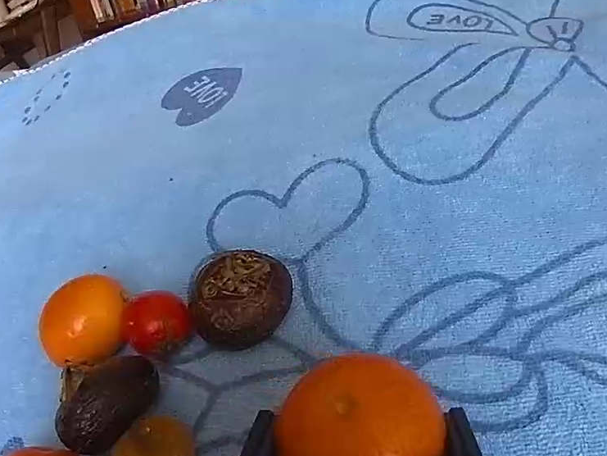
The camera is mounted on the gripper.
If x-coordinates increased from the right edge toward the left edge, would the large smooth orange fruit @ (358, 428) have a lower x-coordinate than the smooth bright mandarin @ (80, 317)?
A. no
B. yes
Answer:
B. yes
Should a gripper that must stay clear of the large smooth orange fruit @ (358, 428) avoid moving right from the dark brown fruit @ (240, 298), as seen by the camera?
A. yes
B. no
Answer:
A. yes
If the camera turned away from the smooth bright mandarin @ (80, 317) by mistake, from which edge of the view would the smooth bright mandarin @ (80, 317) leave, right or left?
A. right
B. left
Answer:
B. left
